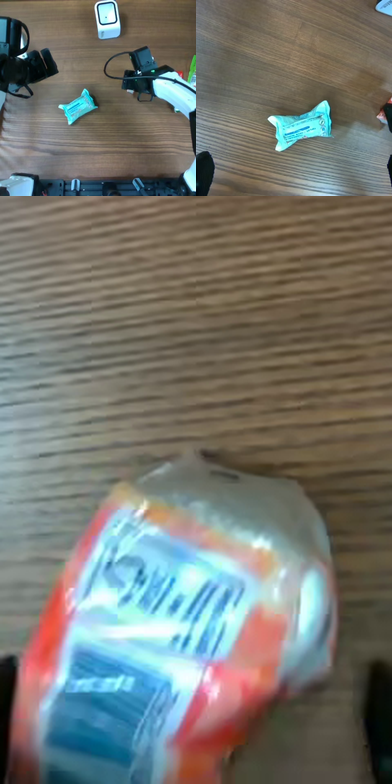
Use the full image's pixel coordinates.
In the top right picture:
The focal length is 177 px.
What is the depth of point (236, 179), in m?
0.358
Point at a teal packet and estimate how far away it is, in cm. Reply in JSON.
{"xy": [301, 126], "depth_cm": 33.2}
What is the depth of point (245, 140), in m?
0.353
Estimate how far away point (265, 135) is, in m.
0.362
